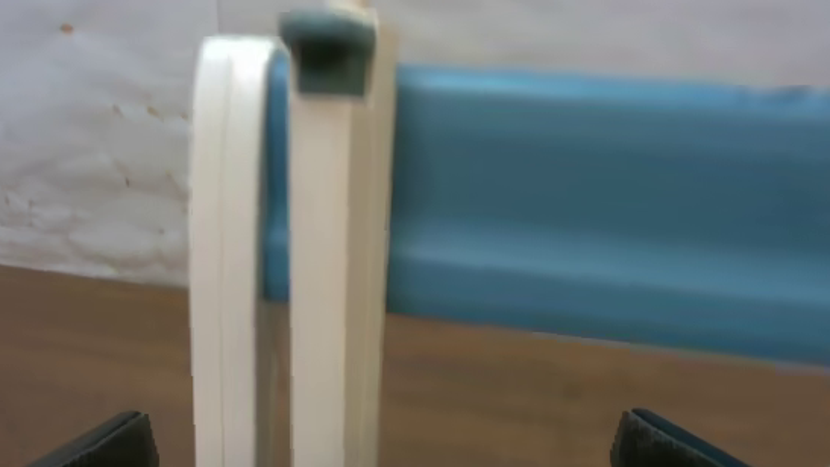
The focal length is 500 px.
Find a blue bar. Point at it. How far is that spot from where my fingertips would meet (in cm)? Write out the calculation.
Where the fingertips would meet: pixel (384, 416), depth ≈ 9.9 cm
Blue bar: pixel (627, 209), depth ≈ 12.9 cm
Ahead = object depth − fingertip depth = 12.9 − 9.9 = 3.0 cm
Right of the fingertips ≈ 6.3 cm
Down from the fingertips ≈ -4.5 cm
Straight-line distance = √(ahead² + right² + down²) = √(3.0² + 6.3² + (-4.5)²) = 8.3 cm
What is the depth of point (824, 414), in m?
0.386
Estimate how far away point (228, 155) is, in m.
0.135
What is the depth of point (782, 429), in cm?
37.2
